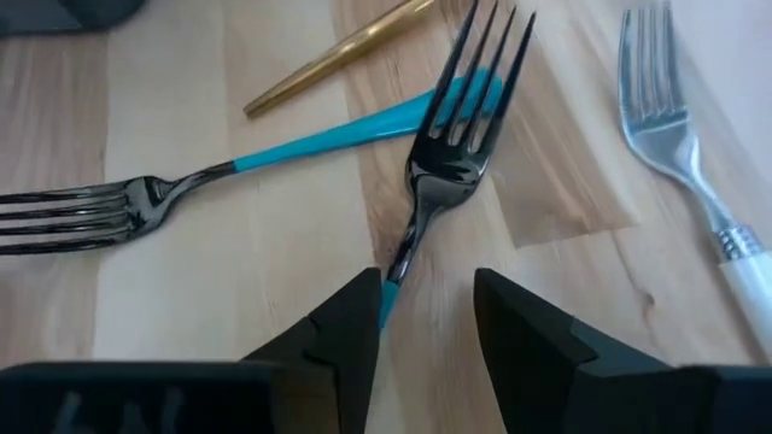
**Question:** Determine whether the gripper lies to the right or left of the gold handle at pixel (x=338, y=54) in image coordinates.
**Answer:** Right.

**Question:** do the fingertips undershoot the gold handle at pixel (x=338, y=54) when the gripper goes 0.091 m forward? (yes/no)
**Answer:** No.

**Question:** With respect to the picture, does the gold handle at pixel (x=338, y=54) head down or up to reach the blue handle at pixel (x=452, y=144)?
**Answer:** Down.

